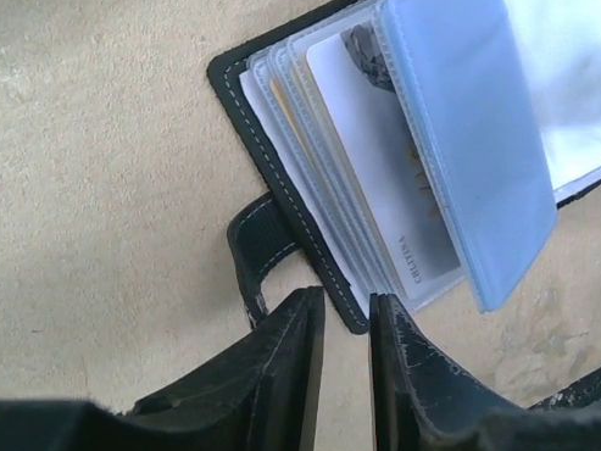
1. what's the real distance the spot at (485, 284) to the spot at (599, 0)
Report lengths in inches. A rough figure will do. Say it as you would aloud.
Four inches
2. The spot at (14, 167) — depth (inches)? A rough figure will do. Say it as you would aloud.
Six inches
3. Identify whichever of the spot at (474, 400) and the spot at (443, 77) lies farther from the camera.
The spot at (443, 77)
